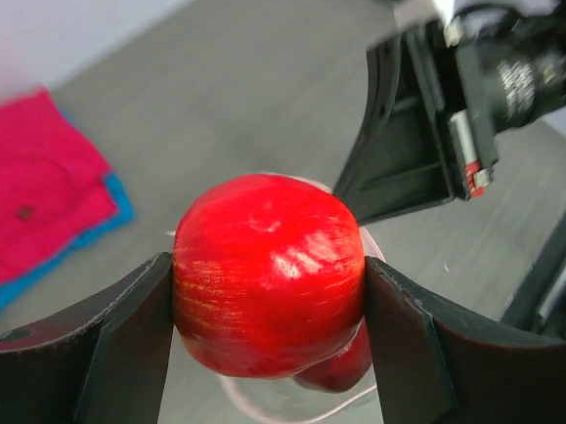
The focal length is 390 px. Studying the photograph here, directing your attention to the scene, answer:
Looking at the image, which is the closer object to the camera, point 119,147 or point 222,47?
point 119,147

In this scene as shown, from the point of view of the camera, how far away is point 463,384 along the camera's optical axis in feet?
0.22

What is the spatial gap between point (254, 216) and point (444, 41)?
0.476 ft

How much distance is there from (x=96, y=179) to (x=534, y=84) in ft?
1.51

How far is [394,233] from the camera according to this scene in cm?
55.1

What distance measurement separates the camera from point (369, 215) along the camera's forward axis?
0.24 m

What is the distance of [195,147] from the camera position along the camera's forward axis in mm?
556

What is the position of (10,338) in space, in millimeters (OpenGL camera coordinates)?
(-50, -23, -69)

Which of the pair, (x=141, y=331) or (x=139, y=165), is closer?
(x=141, y=331)

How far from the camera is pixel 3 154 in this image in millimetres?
466

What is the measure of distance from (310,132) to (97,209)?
0.32m

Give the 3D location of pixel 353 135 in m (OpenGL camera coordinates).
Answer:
(0.110, 0.120, -0.602)

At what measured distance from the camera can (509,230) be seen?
0.58 m

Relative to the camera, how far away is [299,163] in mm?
570

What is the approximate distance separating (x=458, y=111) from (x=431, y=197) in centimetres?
5.3

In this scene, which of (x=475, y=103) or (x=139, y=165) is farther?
(x=139, y=165)

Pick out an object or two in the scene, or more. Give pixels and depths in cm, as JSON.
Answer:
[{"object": "red apple", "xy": [259, 266], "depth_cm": 11.6}, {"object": "red cloth", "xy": [23, 188], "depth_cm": 46.2}]

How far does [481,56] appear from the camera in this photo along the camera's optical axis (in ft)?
0.69
